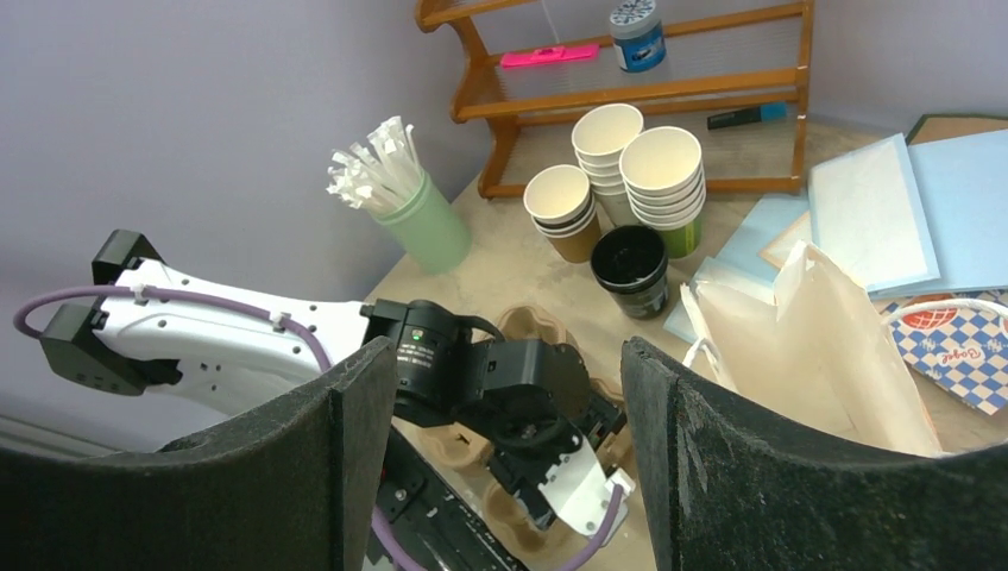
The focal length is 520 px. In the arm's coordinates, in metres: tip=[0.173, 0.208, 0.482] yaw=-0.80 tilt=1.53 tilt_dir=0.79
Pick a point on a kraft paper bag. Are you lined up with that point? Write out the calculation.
Kraft paper bag: pixel (824, 321)
Where the gripper would land if lowered vertically: below the image
Gap right in the image ≈ 0.142 m
Gap up in the image ≈ 0.141 m
Image right, in the arm's axes = (cos(yaw), sin(yaw)) = (cos(-0.80), sin(-0.80)) = (0.697, -0.717)
Image up, in the arm's axes = (-sin(yaw), cos(yaw)) = (0.717, 0.697)
Move = gap right · image right + gap up · image up = 0.142 · (0.697, -0.717) + 0.141 · (0.717, 0.697) = (0.200, -0.004) m
Target = tip + move = (0.173, 0.208) + (0.200, -0.004) = (0.373, 0.204) m
Distance to move = √(0.200² + (-0.004)²) = 0.200 m
Lined up (within 0.02 m)? 0.200 ≥ 0.02, so no
